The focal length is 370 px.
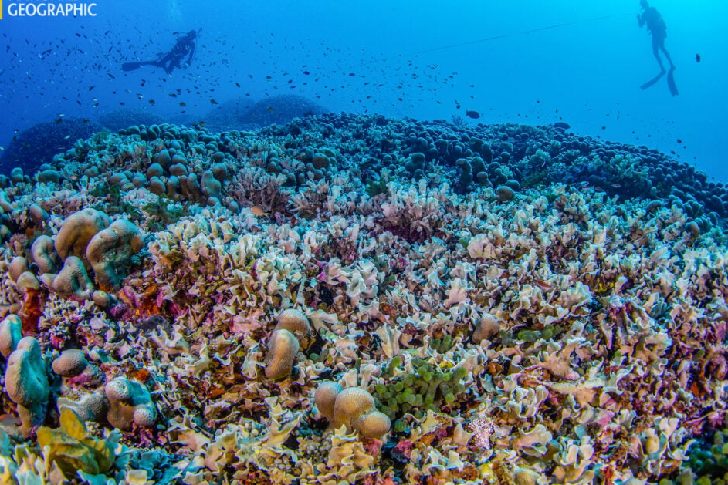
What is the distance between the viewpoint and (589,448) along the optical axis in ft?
7.30

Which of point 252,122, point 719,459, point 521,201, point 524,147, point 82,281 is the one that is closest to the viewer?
point 719,459

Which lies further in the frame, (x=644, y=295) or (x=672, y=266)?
(x=672, y=266)

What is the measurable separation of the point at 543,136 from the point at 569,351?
13.0m

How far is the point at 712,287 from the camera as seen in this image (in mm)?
3809

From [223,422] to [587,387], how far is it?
256 cm

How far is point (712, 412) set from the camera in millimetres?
2829

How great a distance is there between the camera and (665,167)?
10685mm

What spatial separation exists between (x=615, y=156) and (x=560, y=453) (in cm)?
1043

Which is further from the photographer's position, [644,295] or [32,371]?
[644,295]

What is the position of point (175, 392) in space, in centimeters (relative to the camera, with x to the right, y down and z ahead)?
(-139, 110, 274)

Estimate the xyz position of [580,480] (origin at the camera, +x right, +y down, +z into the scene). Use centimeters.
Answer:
(125, 138, 220)

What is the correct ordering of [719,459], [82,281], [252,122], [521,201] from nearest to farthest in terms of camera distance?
[719,459]
[82,281]
[521,201]
[252,122]

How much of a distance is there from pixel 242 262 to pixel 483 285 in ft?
7.60

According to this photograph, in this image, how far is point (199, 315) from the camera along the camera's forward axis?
3355mm

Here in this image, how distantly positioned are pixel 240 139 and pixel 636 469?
10.3 metres

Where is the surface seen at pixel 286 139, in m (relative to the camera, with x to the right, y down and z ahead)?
(-2.16, -2.89, 10.27)

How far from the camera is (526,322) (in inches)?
130

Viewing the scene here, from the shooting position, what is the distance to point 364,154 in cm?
1025

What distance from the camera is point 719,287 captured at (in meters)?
3.76

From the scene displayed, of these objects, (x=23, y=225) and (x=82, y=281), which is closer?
(x=82, y=281)

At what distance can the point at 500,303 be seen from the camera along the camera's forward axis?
3448mm

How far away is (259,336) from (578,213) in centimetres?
543
